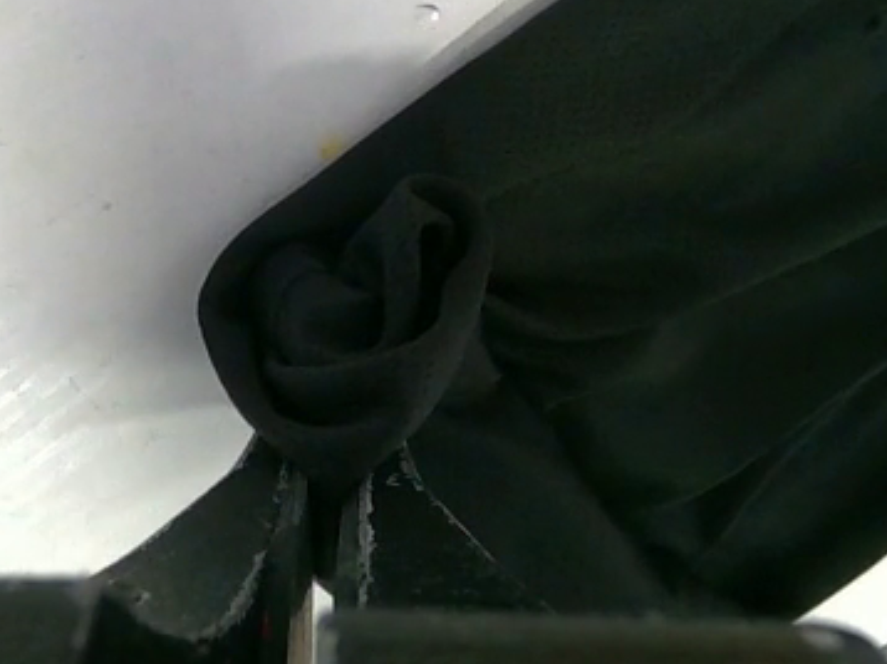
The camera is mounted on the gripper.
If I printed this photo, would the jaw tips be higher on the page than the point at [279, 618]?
Yes.
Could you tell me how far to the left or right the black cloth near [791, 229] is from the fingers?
Right: 7.4 centimeters.
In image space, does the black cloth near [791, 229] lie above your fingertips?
Yes.
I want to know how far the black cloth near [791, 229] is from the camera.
16.1 centimeters.
